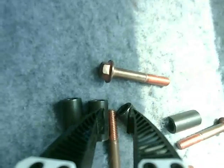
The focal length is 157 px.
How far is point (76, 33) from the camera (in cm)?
14.1
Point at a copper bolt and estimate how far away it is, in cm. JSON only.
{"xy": [112, 138], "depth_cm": 14.2}
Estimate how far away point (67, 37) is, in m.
0.138
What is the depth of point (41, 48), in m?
0.132
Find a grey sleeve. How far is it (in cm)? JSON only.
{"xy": [184, 121], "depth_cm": 15.8}
